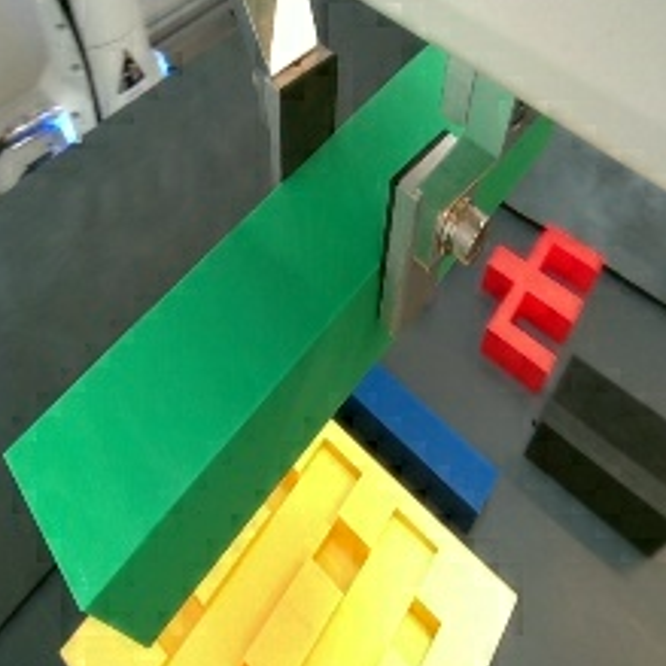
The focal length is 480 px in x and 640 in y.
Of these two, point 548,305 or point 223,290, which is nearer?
point 223,290

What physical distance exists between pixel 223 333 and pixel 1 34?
0.785m

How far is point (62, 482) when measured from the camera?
0.358 feet

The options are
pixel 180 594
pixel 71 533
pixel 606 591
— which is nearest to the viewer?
pixel 71 533

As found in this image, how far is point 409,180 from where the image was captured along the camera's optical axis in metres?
0.119

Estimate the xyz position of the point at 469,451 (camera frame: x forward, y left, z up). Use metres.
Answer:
(0.416, -0.119, -0.078)

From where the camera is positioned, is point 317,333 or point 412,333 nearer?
point 317,333

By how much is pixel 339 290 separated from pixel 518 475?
37.0 centimetres

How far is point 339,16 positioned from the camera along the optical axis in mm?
582

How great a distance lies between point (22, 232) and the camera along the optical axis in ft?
1.252

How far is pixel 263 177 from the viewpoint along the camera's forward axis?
1.705 feet

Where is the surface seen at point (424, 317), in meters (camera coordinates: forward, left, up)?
(0.535, -0.101, 0.012)

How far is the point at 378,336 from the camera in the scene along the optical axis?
0.531 ft

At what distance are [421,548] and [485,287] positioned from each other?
0.269 m

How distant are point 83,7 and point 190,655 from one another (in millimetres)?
484

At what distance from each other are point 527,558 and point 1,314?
0.462m

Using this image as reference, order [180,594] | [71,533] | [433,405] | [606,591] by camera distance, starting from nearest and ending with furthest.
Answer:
1. [71,533]
2. [180,594]
3. [606,591]
4. [433,405]

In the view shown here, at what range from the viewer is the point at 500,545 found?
41.5cm

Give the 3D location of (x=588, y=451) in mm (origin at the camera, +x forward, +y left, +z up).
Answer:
(406, -217, -76)

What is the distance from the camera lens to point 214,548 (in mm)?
133

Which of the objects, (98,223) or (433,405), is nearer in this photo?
(98,223)

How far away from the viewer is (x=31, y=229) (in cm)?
38.6

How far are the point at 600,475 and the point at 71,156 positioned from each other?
0.497m
